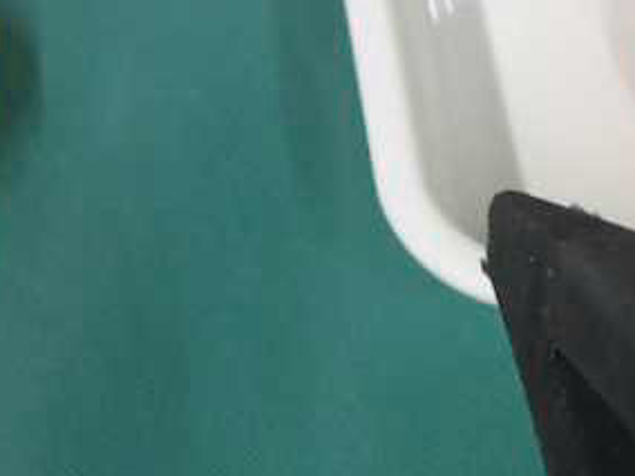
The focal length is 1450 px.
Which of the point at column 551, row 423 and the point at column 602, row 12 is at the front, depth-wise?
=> The point at column 551, row 423.
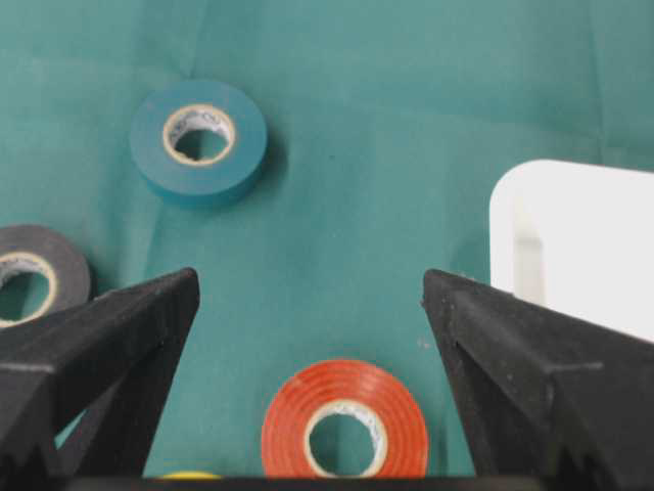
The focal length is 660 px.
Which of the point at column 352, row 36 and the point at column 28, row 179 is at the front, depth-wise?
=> The point at column 28, row 179.
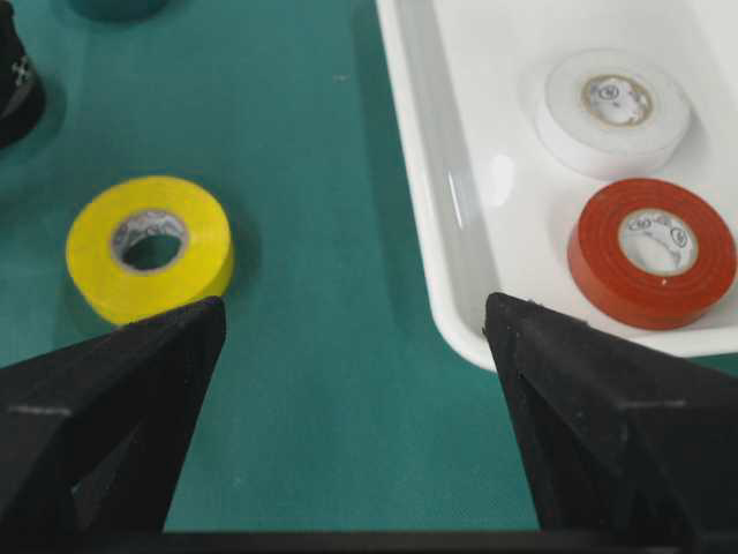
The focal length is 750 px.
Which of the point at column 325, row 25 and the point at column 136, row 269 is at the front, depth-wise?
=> The point at column 136, row 269.
